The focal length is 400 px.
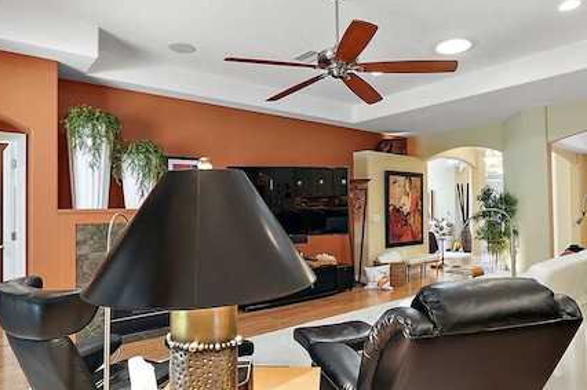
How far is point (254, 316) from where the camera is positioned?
191 inches

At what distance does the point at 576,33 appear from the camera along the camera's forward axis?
3.68 metres

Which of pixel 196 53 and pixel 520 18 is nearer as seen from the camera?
pixel 520 18

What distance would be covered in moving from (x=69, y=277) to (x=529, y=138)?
5833mm

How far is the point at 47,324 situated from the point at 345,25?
317cm

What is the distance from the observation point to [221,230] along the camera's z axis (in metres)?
0.91

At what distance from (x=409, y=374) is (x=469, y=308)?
1.01 ft

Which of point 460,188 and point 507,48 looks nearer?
point 507,48

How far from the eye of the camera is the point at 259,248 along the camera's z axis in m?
0.92

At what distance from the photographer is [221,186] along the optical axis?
3.18 feet

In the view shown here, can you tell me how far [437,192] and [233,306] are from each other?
1204 cm

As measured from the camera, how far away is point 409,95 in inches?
218

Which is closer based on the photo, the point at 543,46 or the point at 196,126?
the point at 543,46

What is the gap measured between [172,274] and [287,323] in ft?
12.9

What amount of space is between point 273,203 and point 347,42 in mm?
3233

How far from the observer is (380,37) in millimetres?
3787

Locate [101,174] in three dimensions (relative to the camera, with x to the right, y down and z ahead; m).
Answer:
(-1.87, -0.20, 3.96)

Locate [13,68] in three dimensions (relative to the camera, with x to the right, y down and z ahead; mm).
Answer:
(-2417, -1092, 3564)

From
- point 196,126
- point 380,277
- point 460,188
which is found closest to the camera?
point 196,126

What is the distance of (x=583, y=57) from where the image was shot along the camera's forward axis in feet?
12.6

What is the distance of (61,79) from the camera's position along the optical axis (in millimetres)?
4359

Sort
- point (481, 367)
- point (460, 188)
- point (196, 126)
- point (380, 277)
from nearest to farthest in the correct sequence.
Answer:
point (481, 367) < point (196, 126) < point (380, 277) < point (460, 188)

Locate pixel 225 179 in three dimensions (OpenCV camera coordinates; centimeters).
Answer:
(-17, -4, 99)
